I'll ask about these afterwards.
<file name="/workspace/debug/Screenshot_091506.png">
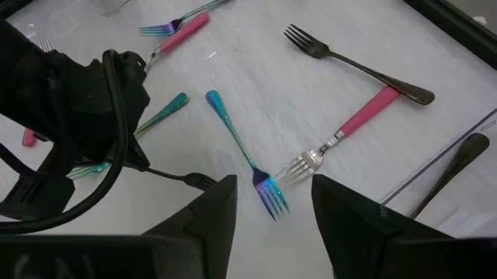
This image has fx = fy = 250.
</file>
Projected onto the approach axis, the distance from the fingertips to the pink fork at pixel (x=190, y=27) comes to 35 centimetres.
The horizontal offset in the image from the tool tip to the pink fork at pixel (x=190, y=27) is 11 centimetres to the left.
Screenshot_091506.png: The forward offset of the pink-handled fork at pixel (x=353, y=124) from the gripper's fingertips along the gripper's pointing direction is 20 centimetres.
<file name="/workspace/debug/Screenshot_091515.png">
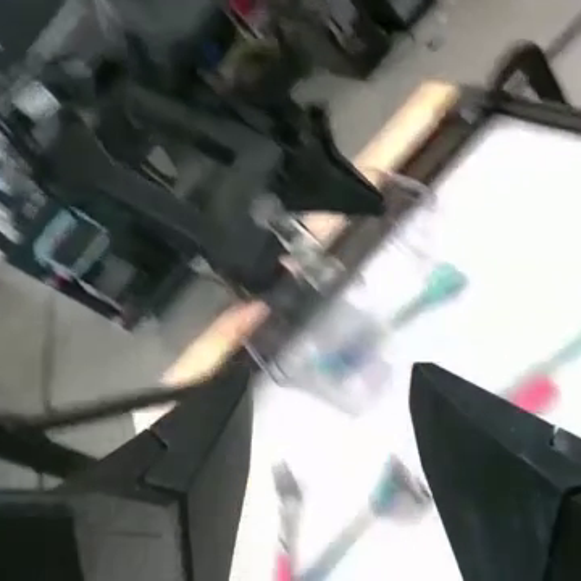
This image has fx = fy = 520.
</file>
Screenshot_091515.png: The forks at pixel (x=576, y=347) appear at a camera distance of 45 centimetres.
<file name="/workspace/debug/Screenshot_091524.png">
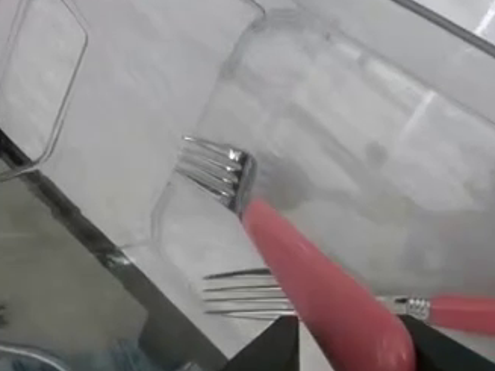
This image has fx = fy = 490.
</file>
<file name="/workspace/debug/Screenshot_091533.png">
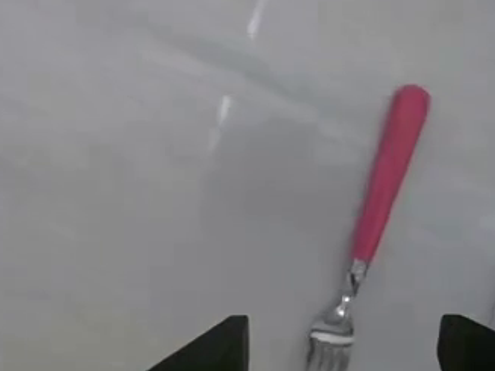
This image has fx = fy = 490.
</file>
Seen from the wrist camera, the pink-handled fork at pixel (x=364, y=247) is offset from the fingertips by 3 centimetres to the right.
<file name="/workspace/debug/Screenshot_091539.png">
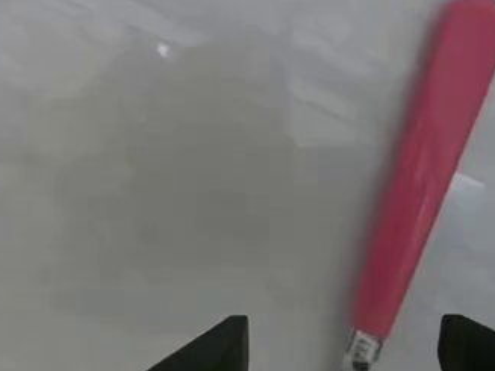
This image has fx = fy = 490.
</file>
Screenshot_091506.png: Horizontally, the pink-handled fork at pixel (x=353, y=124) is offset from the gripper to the right.
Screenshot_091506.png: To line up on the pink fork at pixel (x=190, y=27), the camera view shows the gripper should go up.
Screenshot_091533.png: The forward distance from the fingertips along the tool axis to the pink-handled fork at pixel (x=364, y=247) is 15 centimetres.
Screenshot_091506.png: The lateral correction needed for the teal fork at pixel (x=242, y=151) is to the left.
